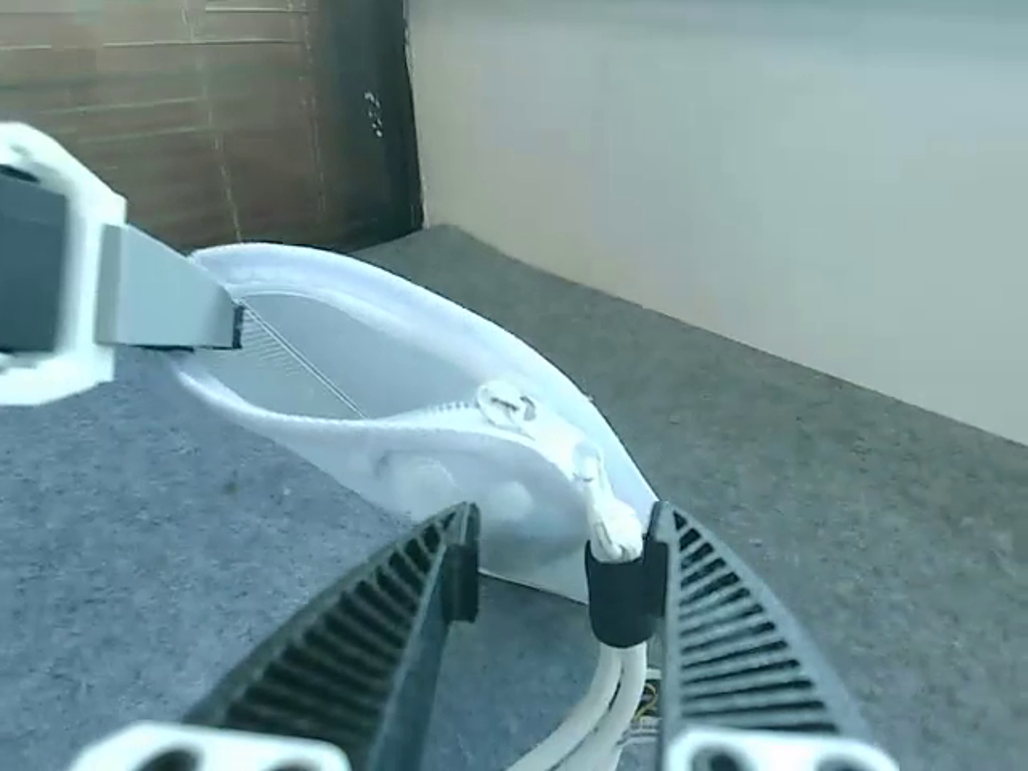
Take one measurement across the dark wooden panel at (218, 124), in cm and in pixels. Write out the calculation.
Real size ≈ 33.1 cm
Opposite edges: (31, 124), (413, 124)
Size in the image = 413 - 31 = 382 px
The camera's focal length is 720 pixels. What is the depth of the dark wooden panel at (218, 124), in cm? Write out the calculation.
Distance = focal length · real size / size in the image = 720 · 33.1 / 382 = 62.4 cm
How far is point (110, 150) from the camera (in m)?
0.595
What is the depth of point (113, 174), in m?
0.603
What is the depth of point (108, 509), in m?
0.383
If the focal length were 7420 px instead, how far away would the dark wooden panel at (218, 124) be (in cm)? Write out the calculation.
Distance = focal length · real size / size in the image = 7420 · 33.1 / 382 = 642.9 cm
